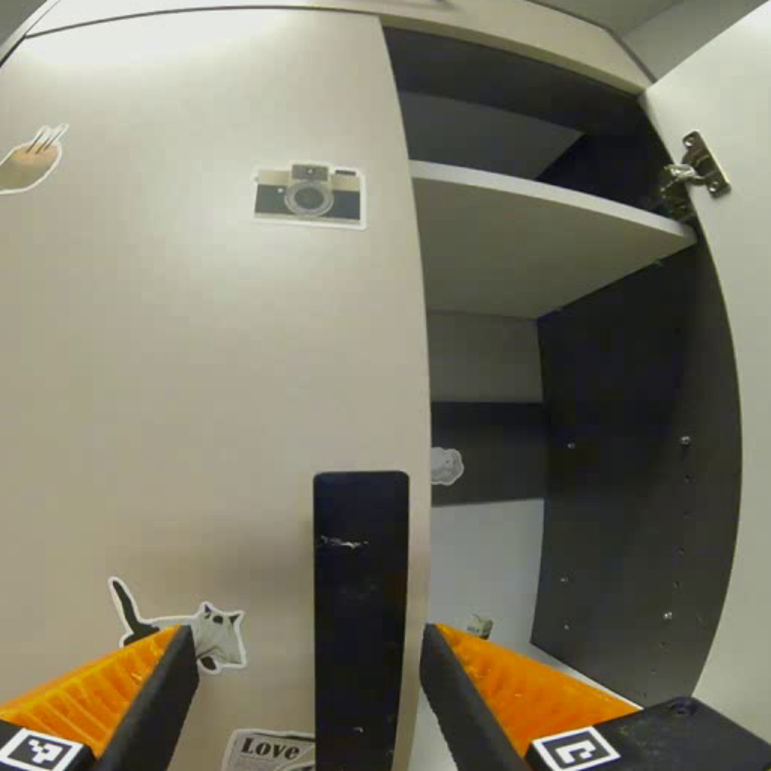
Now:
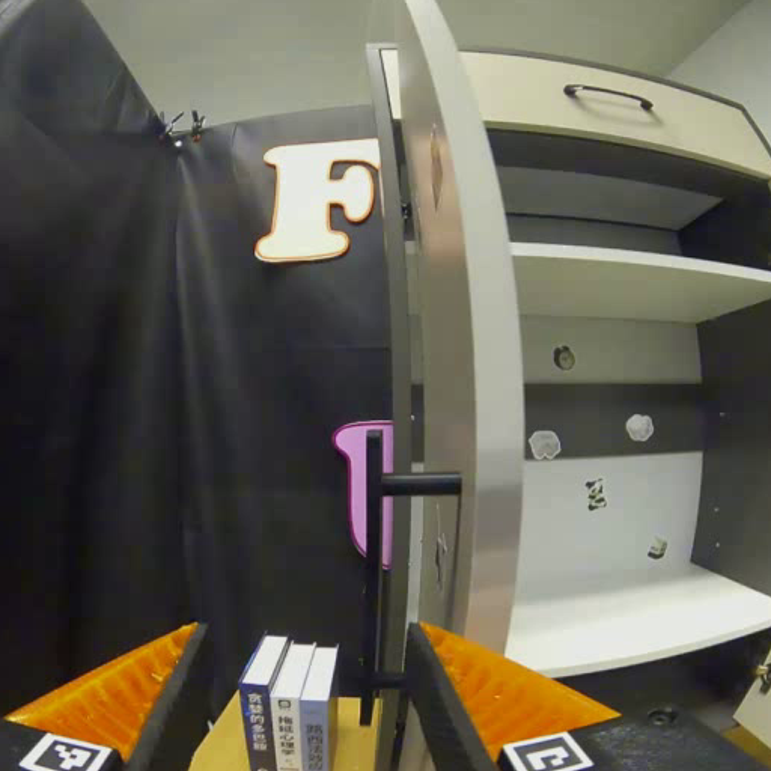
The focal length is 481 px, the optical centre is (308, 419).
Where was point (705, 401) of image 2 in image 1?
[548, 426]
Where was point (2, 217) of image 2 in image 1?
out of view
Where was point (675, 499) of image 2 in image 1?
[503, 564]
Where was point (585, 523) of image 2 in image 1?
hidden
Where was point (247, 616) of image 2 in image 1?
out of view
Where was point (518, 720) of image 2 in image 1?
on the gripper
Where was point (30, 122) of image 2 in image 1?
out of view
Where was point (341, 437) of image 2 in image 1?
hidden
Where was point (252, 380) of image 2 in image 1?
out of view
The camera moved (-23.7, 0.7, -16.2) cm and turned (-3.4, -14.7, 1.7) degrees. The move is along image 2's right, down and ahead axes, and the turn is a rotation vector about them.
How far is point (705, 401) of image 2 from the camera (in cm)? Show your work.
Same point in image 1: (548, 426)
Lens distortion: too large to triangulate
Depth ≈ 56.8 cm
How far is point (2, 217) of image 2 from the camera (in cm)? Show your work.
Same point in image 1: out of view, so can't triangulate
Depth ≈ 37.6 cm
